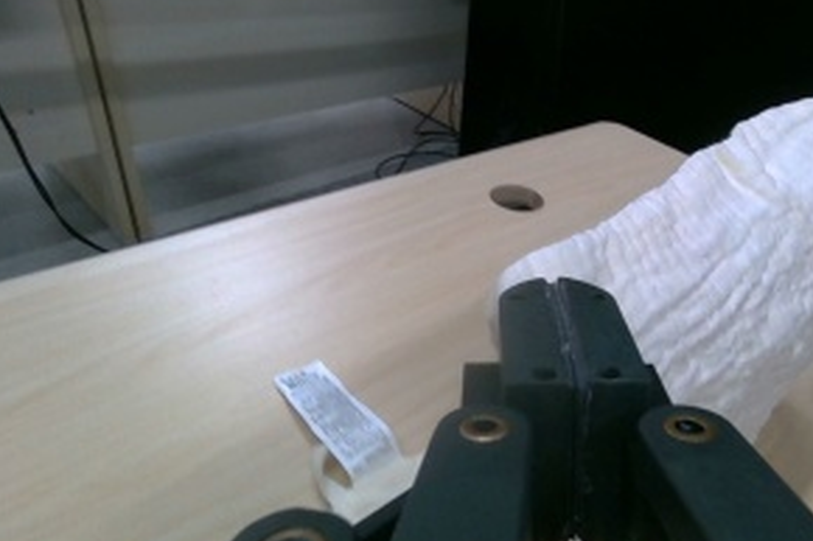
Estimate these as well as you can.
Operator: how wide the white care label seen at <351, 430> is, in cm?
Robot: 2.7 cm, roughly.
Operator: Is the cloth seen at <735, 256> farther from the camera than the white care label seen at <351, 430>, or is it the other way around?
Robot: The white care label.
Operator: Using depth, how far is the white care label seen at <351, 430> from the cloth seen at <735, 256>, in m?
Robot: Best guess: 0.214 m.
